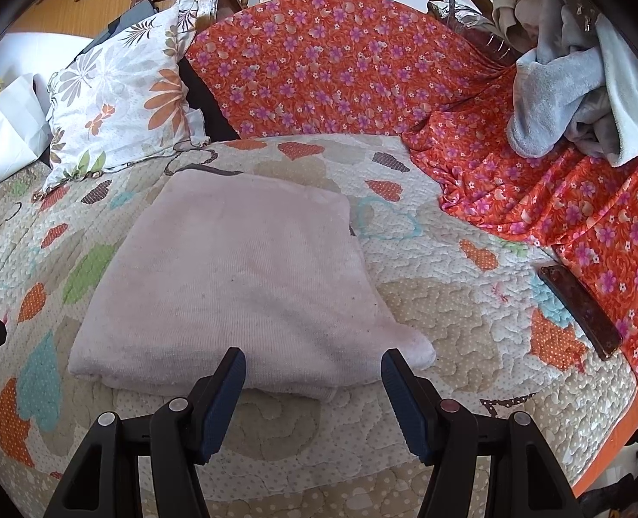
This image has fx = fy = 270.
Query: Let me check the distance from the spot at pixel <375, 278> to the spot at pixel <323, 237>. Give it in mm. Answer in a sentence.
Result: The real-world distance between the spot at pixel <375, 278> and the spot at pixel <323, 237> is approximately 73 mm.
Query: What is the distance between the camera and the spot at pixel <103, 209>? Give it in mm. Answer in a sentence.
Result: The spot at pixel <103, 209> lies at roughly 310 mm from the camera.
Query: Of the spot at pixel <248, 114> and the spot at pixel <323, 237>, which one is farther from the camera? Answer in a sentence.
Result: Between the spot at pixel <323, 237> and the spot at pixel <248, 114>, the greater distance from the camera belongs to the spot at pixel <248, 114>.
